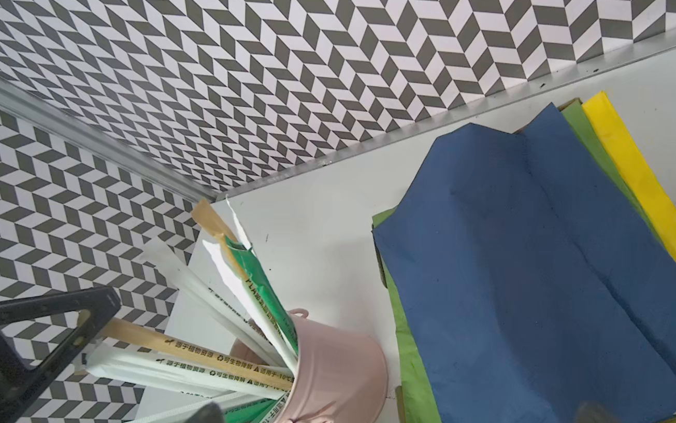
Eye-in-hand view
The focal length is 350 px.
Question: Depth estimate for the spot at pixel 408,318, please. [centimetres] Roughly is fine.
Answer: Close to 27 cm.

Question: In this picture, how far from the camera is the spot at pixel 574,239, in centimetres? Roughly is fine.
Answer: Estimated at 21 cm.

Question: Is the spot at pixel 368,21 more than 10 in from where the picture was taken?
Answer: Yes.

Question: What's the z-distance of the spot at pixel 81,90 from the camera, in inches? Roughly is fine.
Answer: I'd estimate 21 in.

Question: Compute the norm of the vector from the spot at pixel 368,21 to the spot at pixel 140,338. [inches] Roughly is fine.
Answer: It comes to 13 in.

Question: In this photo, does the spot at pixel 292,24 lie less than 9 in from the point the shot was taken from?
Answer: No.

